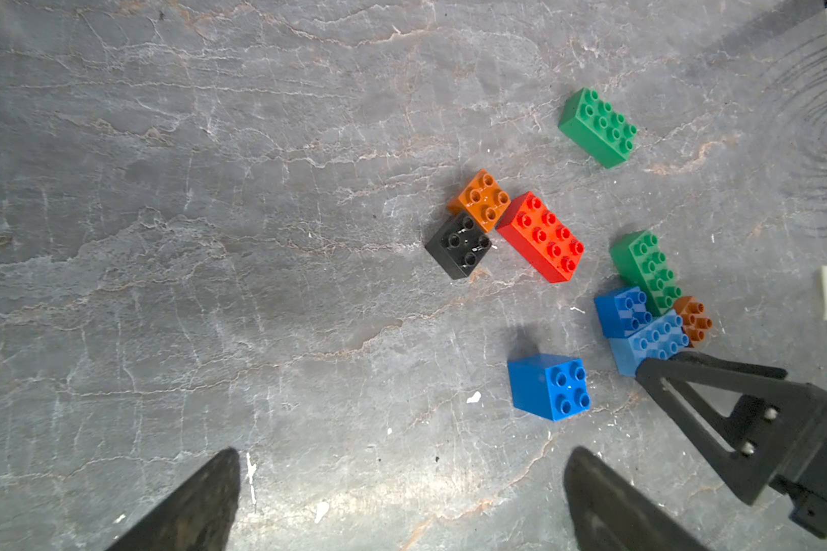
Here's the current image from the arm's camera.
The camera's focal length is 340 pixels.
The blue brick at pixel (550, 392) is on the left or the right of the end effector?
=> Right.
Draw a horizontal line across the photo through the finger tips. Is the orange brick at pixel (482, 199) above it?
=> Yes.
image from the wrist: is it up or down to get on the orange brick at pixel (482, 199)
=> Up.
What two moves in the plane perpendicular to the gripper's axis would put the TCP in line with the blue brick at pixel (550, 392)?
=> 3.8in right, then 2.9in down.
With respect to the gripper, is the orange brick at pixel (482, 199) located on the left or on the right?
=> Right.
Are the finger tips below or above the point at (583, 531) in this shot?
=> Above.
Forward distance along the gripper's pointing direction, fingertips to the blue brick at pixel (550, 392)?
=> About 3.9in.
